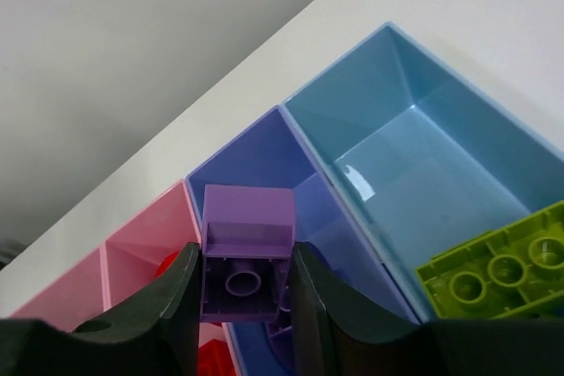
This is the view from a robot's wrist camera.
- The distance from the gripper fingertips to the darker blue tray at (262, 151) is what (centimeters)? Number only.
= 10.8
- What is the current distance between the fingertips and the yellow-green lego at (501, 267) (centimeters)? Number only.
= 10.3
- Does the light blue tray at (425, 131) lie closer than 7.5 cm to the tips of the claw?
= No
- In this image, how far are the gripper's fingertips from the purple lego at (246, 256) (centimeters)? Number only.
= 1.8
